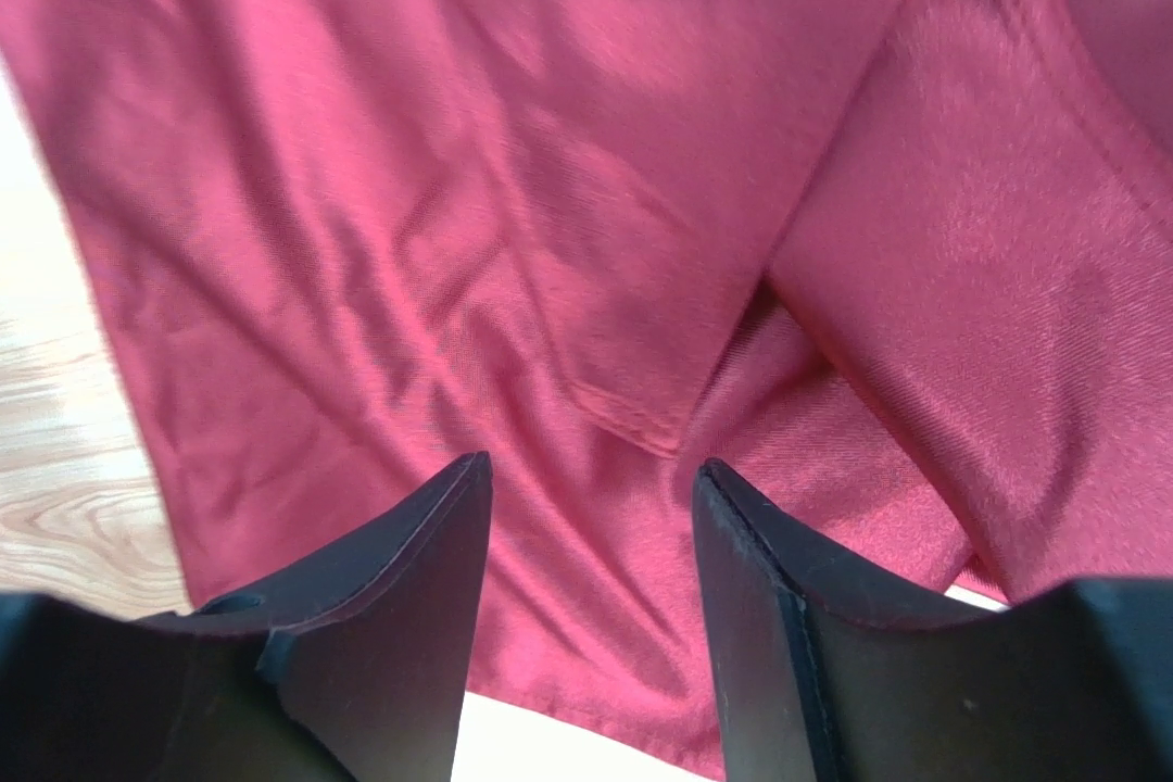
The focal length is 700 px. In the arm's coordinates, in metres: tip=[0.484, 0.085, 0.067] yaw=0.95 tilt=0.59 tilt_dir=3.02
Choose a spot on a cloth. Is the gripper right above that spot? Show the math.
Cloth: at (853, 246)
Spot straight below the gripper: (642, 392)
Gap right in the picture ~ 0.050 m
Gap up in the picture ~ 0.042 m
Picture right, in the arm's axes = (cos(yaw), sin(yaw)) = (cos(0.95), sin(0.95)) = (0.582, 0.813)
Picture up, in the arm's axes = (-sin(yaw), cos(yaw)) = (-0.813, 0.582)
Move = gap right * picture right + gap up * picture up = 0.050 * (0.582, 0.813) + 0.042 * (-0.813, 0.582) = (-0.005, 0.065) m
Target = tip + move = (0.484, 0.085) + (-0.005, 0.065) = (0.479, 0.150) m
Distance to move = sqrt((-0.005)**2 + 0.065**2) = 0.065 m
Lined up (within 0.02 m)? 0.065 >= 0.02, so no
